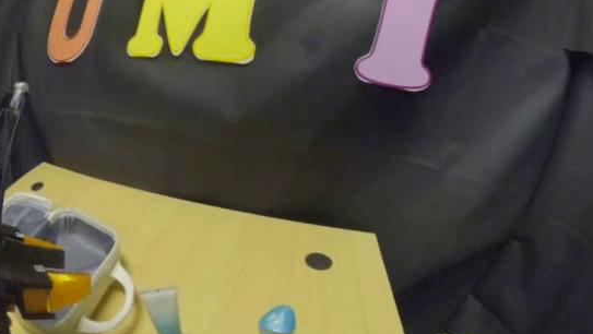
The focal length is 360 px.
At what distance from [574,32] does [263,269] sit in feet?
3.245

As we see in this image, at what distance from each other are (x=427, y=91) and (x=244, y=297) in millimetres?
583

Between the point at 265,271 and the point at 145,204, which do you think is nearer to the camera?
the point at 265,271

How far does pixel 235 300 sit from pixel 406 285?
56.2cm

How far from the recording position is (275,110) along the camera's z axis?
2.300 ft

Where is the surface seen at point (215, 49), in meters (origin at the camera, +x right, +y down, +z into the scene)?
(-0.176, -0.273, 0.663)

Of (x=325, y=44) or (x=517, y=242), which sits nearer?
(x=325, y=44)

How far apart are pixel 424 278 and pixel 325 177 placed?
1.487 ft

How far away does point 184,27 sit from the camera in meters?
0.651

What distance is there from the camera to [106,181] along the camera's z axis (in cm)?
81.6

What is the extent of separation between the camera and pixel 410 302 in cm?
91.2

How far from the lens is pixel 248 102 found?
696mm

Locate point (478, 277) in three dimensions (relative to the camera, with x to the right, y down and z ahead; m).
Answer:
(0.535, 0.377, 0.871)

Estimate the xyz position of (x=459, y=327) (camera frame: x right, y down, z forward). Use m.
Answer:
(0.527, 0.619, 0.943)

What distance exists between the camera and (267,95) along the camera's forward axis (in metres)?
0.685

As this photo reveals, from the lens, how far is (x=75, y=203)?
2.274 feet

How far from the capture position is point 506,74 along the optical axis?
2.158ft

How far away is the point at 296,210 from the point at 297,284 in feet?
0.805

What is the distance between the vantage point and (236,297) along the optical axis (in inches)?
21.08

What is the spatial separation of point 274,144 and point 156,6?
45.8 cm

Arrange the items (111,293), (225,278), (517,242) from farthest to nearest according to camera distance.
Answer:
(517,242) → (225,278) → (111,293)

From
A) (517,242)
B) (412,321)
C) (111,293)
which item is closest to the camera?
(111,293)

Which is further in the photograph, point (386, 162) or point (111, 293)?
point (386, 162)
